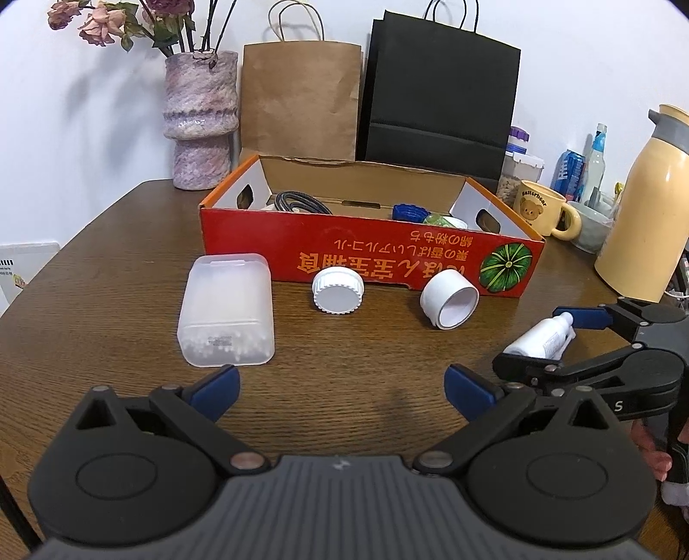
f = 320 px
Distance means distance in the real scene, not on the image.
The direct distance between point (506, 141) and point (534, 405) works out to 54.3 centimeters.
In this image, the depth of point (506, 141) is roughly 47.5 centimeters.
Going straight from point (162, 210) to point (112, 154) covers 30.3 centimeters.
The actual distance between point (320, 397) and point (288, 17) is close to 60.7 centimeters.
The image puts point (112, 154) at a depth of 51.8 centimeters.
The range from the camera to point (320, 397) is 19.3 centimeters.
